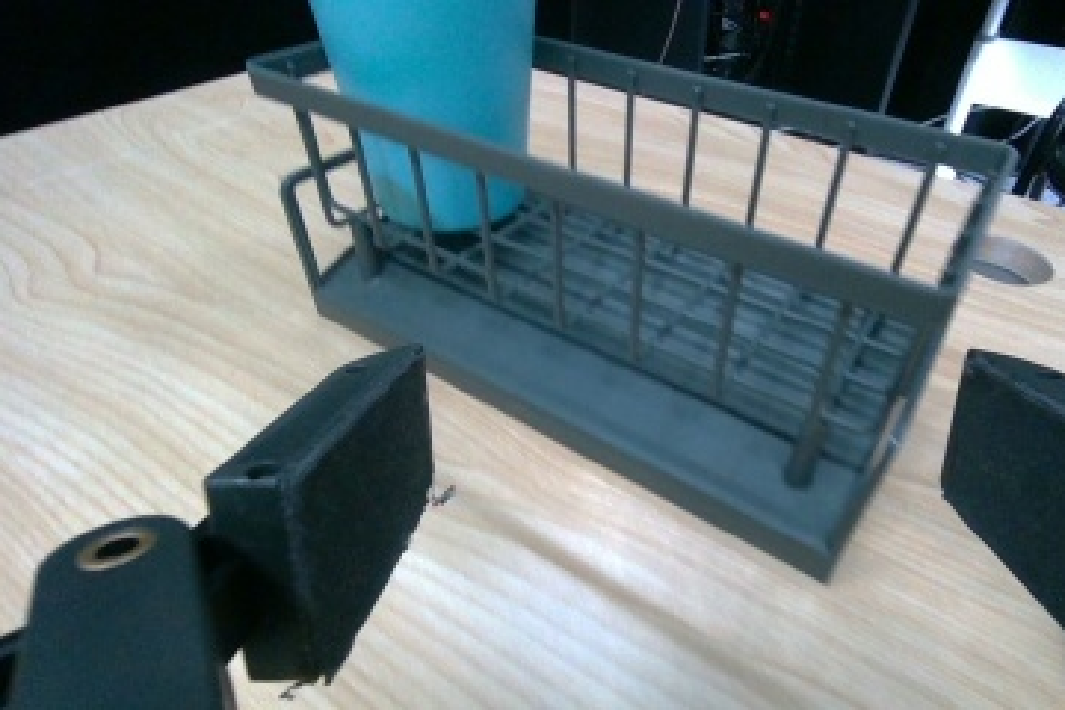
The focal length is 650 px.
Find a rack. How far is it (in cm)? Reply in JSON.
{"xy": [607, 341], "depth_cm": 23.2}
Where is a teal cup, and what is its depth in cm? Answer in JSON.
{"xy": [430, 57], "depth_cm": 19.6}
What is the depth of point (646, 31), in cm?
135.4
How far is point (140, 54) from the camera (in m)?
1.014
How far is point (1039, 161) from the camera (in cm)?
91.7
